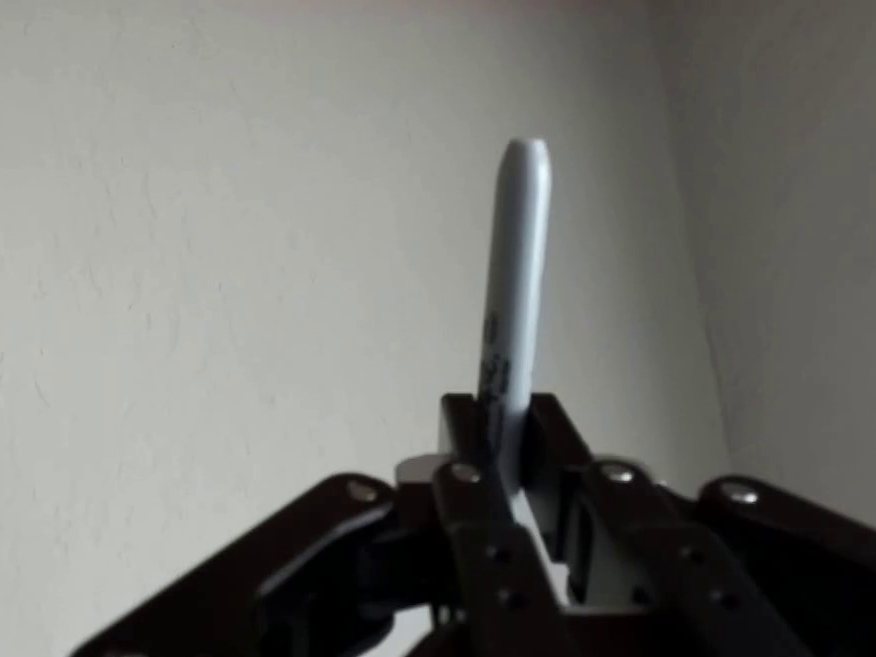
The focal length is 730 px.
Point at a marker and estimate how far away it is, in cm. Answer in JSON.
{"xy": [518, 259], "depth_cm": 14.4}
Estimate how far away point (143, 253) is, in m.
0.402
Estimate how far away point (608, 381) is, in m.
0.596
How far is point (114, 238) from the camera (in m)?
0.394
